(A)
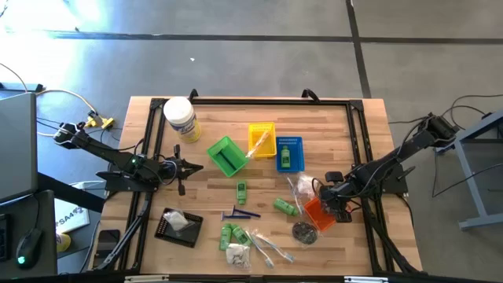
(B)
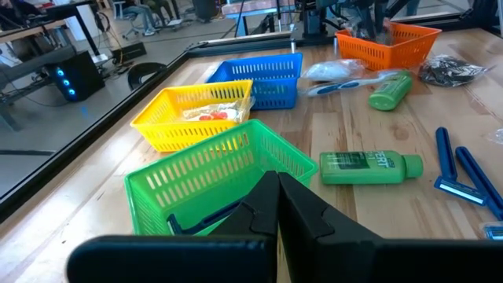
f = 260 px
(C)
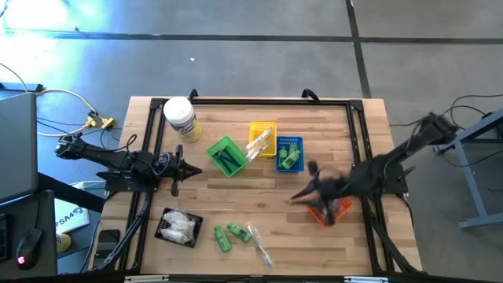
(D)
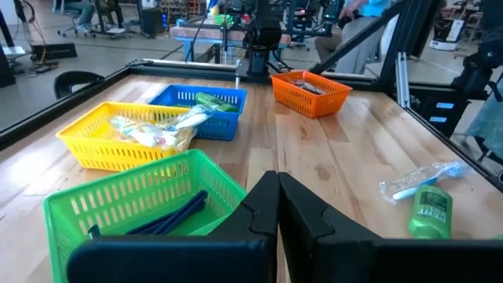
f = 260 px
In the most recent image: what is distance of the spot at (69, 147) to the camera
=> approximately 31.5cm
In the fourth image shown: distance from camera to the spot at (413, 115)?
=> approximately 58.0cm
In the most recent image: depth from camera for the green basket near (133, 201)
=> approximately 26.7cm
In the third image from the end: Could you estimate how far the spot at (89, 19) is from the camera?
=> approximately 381.6cm
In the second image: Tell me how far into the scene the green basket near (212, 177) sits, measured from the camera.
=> approximately 29.4cm
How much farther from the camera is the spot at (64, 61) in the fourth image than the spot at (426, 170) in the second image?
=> 313.6cm
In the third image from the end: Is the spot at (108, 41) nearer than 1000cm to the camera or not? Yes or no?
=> yes
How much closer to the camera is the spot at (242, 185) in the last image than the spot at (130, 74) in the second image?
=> 29.5cm
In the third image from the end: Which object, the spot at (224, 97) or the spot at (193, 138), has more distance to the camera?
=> the spot at (224, 97)
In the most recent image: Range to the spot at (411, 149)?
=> approximately 44.5cm
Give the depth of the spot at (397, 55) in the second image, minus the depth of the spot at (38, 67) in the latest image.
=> -277.3cm
